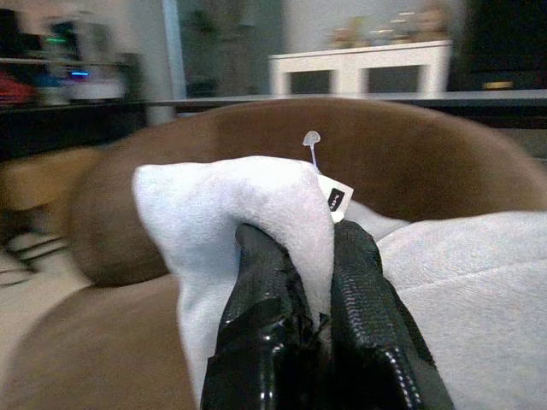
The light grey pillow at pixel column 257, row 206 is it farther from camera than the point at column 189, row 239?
no
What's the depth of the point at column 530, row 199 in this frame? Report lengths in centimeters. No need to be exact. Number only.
41
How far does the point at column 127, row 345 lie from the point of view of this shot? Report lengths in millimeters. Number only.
509
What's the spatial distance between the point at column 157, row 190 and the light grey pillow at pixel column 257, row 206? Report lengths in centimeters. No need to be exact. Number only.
6
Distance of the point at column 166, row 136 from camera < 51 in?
yes
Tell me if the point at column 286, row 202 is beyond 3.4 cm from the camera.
yes
